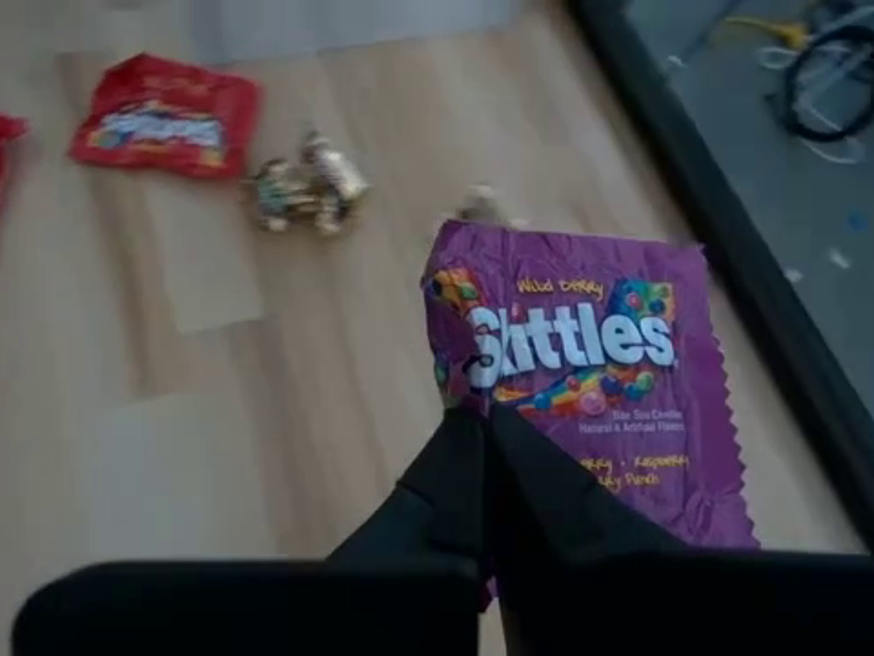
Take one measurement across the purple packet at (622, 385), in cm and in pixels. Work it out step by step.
Physical size ≈ 6.0 cm
Edge pixels: (433, 365), (725, 397)
Size in pixels = √((725 - 433)² + (397 - 365)²) = 294 px
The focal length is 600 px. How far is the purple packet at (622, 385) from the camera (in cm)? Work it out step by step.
Depth = focal length · physical size / size in pixels = 600 · 6.0 / 294 = 12.2 cm
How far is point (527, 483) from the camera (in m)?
0.075
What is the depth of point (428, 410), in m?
0.279
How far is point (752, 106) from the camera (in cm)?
173.5
